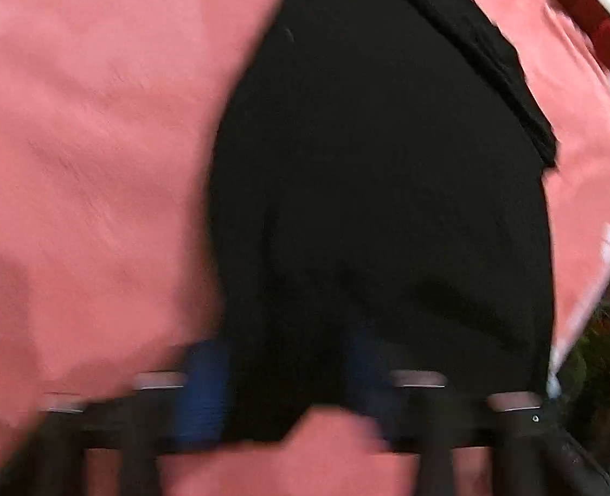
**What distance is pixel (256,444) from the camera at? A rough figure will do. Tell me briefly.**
Pixel (256,444) is at a depth of 0.12 m.

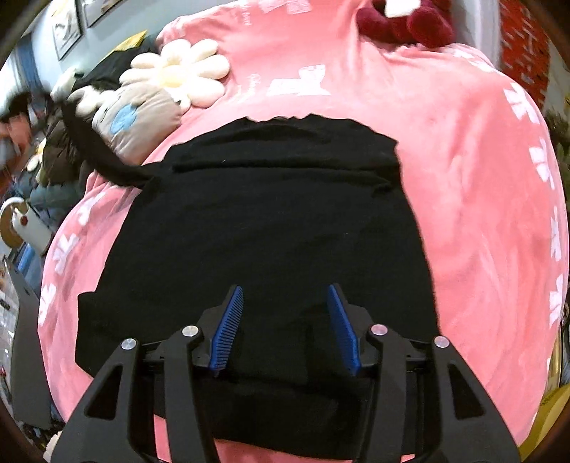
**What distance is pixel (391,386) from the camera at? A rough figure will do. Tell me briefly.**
Pixel (391,386) is at a depth of 0.05 m.

